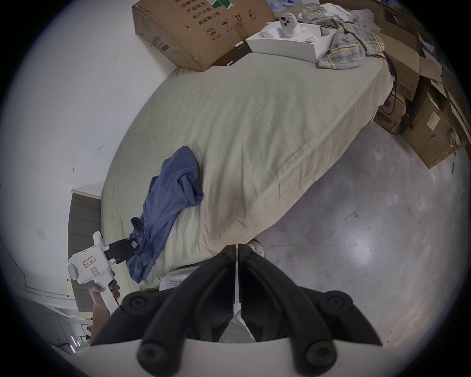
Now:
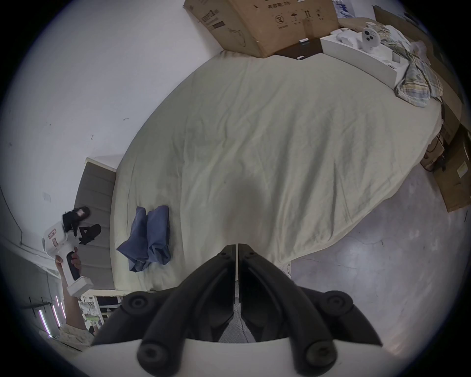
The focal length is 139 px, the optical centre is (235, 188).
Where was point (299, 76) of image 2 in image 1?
[225, 82]
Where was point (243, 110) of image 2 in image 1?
[182, 125]
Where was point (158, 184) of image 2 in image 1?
[131, 200]
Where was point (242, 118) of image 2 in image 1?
[181, 132]
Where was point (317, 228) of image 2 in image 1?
[232, 207]
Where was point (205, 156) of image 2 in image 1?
[158, 169]
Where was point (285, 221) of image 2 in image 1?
[209, 206]
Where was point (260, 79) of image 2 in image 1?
[196, 93]
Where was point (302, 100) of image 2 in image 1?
[223, 104]
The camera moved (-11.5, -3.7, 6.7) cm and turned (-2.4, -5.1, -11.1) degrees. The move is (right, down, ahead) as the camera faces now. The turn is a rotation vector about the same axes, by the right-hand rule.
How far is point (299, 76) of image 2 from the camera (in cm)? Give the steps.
Same point in image 1: (225, 82)
Lens distortion: too large to triangulate
Depth by eye ≈ 28.2 cm
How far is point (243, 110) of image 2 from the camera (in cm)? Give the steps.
Same point in image 1: (182, 125)
Lens distortion: too large to triangulate
Depth by eye ≈ 33.9 cm
